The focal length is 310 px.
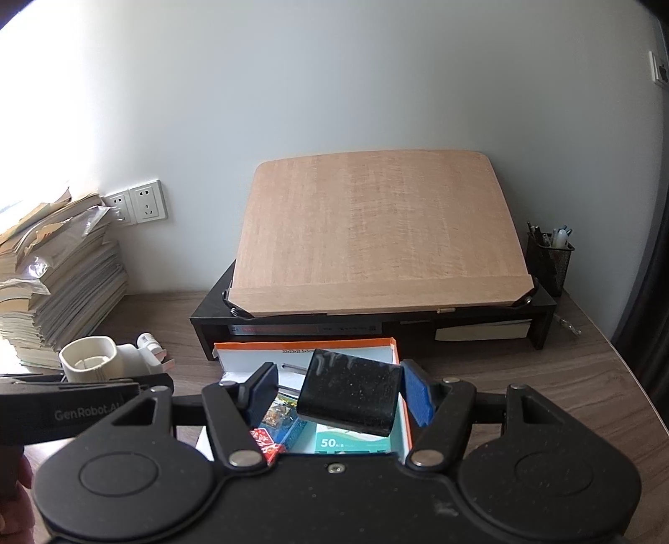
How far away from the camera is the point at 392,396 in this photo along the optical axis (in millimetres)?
118

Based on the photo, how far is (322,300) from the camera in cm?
34.8

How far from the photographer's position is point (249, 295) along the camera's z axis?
361 millimetres

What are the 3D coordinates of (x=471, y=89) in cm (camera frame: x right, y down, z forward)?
(21.4, -32.0, 38.6)

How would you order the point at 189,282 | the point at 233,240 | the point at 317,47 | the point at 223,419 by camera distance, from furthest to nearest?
the point at 189,282 > the point at 233,240 > the point at 317,47 > the point at 223,419

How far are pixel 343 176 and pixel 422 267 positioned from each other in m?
0.185

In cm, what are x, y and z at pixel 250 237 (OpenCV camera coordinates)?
(-12.0, -7.5, 41.6)

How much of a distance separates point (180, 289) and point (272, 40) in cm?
52.2

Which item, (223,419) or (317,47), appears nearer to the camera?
(223,419)

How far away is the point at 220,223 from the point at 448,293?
416mm

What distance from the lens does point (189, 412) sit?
0.082 m

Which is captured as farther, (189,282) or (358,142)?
(189,282)

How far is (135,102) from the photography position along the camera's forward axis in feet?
1.381

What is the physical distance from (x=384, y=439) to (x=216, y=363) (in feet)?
0.865

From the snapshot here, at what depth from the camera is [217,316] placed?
375mm

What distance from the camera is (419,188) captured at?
1.358 ft

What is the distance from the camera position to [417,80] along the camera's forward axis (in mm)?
391

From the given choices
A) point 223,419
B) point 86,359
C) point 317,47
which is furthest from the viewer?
point 317,47

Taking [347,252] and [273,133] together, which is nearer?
[347,252]

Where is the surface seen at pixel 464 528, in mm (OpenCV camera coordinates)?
(21, 38, 36)

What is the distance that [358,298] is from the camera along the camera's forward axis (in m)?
0.343

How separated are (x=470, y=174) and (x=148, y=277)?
0.671 m

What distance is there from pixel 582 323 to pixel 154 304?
0.799m
